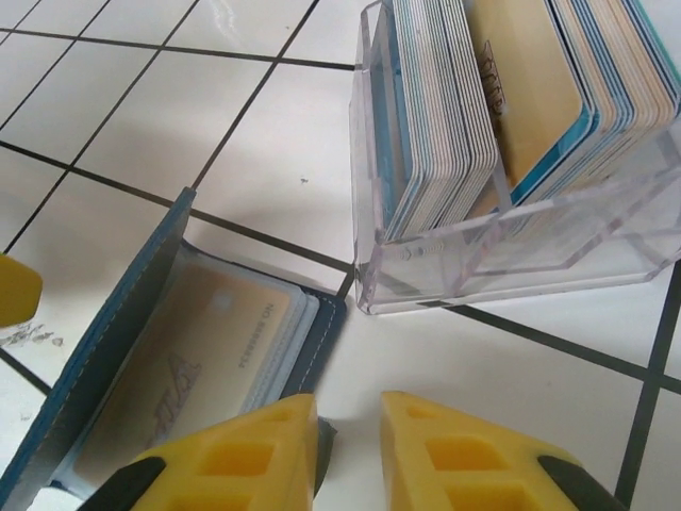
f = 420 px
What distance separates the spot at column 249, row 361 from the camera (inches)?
6.0 inches.
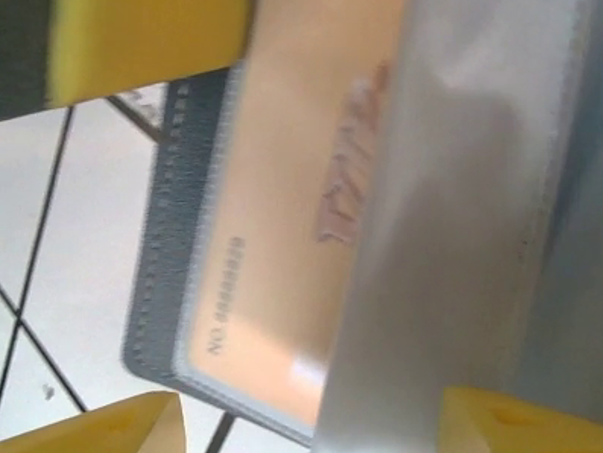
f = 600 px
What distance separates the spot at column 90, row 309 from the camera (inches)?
7.6 inches.
